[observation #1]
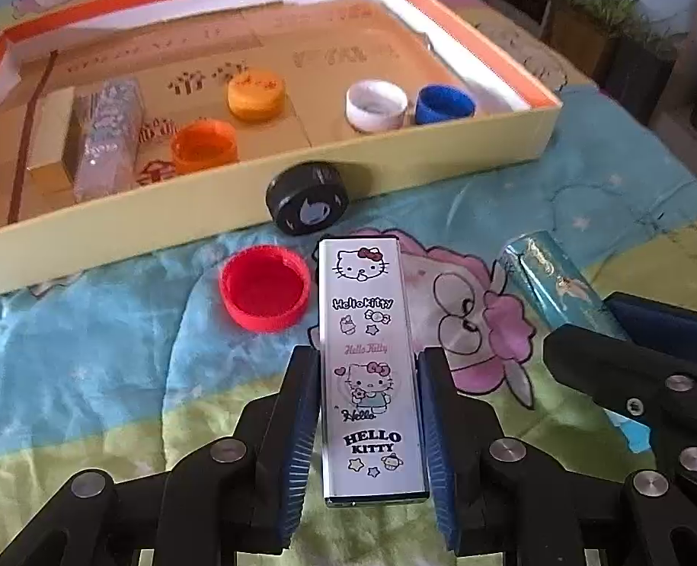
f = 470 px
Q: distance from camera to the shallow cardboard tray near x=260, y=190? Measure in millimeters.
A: Roughly 167 mm from the viewpoint.
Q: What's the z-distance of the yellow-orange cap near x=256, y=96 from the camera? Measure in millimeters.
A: Close to 213 mm.
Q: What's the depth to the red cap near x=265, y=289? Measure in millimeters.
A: The red cap near x=265, y=289 sits about 154 mm away.
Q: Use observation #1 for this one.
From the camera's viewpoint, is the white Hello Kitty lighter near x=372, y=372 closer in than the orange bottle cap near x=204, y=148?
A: Yes.
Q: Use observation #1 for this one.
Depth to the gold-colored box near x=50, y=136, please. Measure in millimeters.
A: Somewhere near 181 mm.
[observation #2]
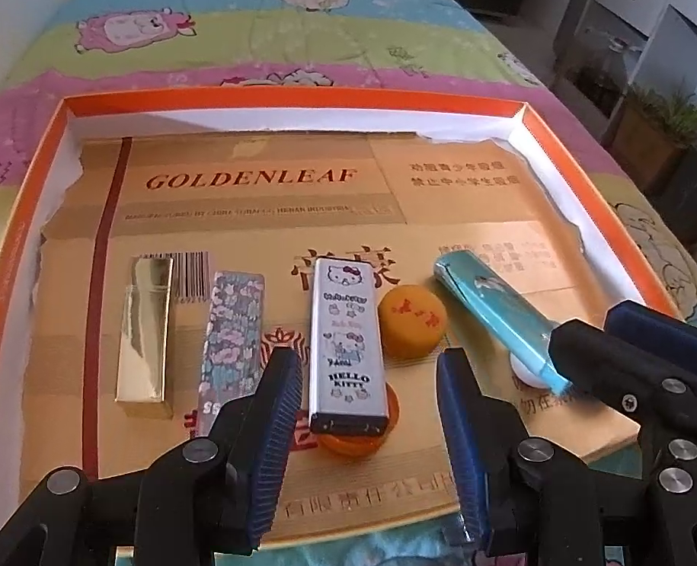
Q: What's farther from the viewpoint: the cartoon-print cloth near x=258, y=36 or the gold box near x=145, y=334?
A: That's the cartoon-print cloth.
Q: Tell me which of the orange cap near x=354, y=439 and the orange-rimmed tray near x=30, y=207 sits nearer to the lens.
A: Looks like the orange cap.
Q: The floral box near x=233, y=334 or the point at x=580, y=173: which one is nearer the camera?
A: The floral box near x=233, y=334.
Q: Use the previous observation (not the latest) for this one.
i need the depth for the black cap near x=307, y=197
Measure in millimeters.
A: It's roughly 165 mm from the lens.
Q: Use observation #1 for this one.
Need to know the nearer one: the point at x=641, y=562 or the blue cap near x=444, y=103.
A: The nearer one is the point at x=641, y=562.
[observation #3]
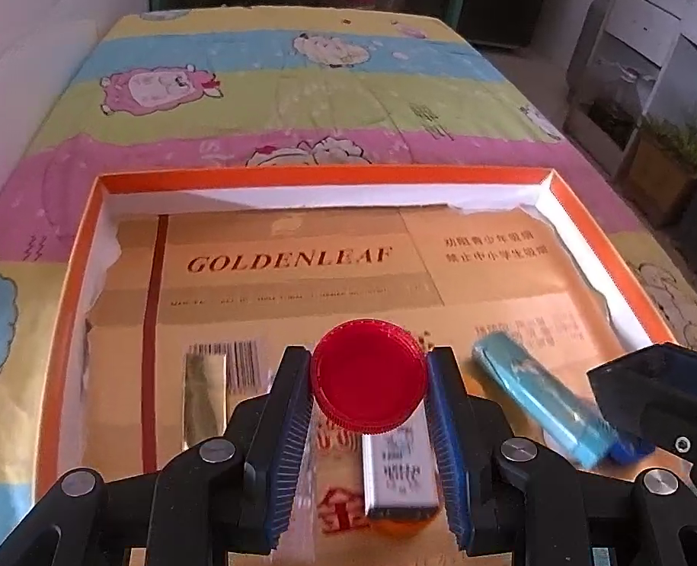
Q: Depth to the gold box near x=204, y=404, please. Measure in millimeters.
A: The camera is 188 mm from the gold box near x=204, y=404.
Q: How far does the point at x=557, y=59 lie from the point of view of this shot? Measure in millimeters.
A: It's about 2059 mm away.
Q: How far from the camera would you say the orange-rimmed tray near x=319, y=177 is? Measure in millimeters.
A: The orange-rimmed tray near x=319, y=177 sits about 271 mm away.
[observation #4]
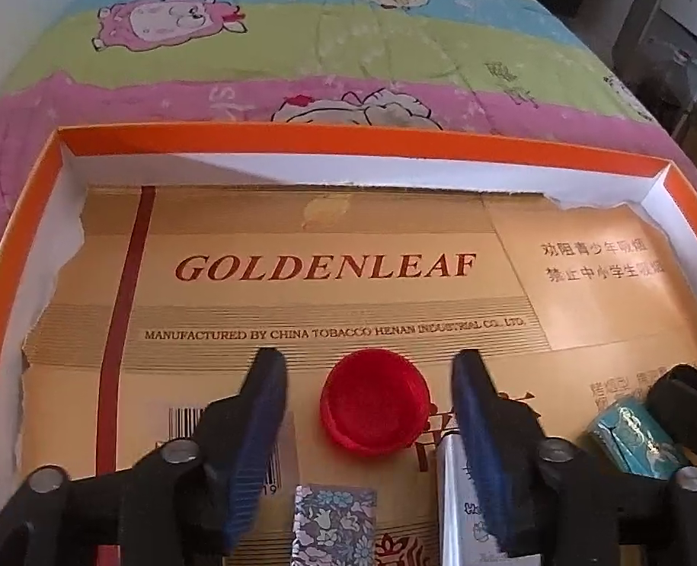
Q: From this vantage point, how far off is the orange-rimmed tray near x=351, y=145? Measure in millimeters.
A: It's about 181 mm away.
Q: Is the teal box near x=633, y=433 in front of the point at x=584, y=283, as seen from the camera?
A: Yes.
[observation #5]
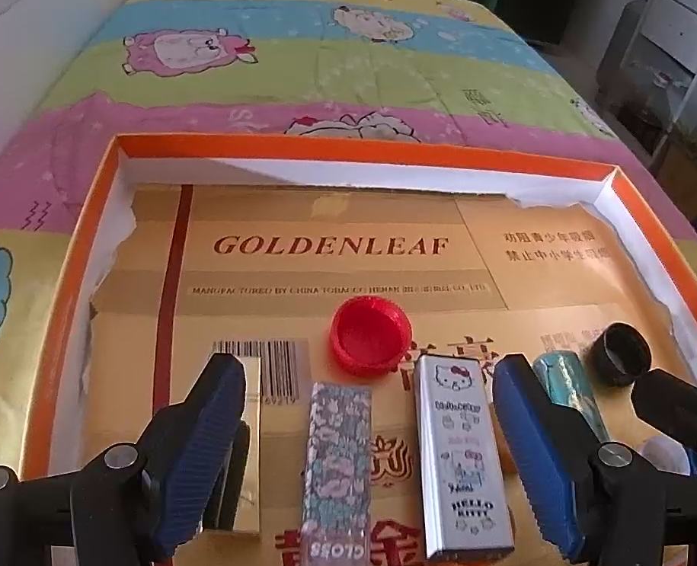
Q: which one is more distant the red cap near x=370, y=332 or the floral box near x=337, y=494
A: The more distant is the red cap.
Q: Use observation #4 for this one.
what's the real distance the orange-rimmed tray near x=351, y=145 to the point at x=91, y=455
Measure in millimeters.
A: 145 mm
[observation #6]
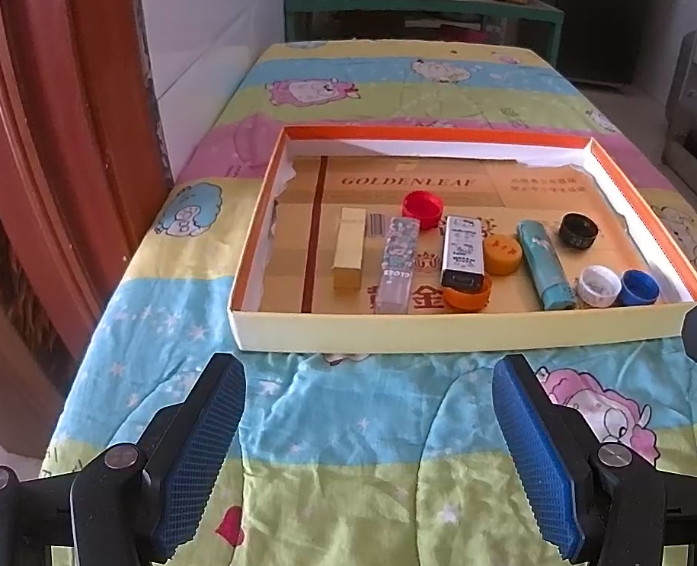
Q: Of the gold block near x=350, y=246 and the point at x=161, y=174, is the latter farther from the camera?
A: Yes.
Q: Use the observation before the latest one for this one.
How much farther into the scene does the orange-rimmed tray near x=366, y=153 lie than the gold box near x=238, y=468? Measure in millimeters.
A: Looks like 100 mm.
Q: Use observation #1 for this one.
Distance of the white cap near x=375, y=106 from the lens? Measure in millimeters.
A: Roughly 223 mm.
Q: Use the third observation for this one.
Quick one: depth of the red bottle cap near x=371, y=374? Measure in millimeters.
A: I'd estimate 121 mm.
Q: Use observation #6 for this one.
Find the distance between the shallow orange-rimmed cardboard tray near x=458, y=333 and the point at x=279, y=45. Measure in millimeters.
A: It's about 694 mm.
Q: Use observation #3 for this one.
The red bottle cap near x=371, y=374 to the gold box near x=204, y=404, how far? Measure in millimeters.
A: Looks like 99 mm.
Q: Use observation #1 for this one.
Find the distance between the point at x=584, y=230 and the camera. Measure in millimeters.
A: 194 mm or so.
